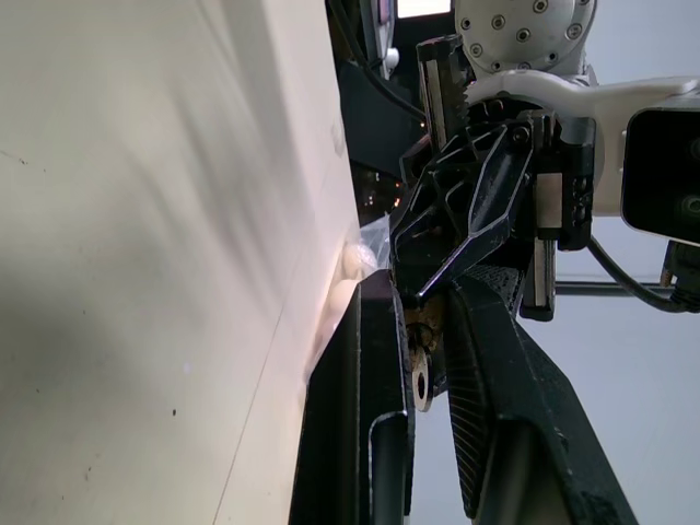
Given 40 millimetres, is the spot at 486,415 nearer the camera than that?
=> No.
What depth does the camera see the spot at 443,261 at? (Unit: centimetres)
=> 8.5 centimetres.
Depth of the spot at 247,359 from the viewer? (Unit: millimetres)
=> 303 millimetres.
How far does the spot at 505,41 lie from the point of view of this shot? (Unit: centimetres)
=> 16.8 centimetres.
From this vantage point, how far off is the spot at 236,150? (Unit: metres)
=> 0.288 metres.
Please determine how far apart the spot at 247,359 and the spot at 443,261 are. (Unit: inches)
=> 9.6 inches.
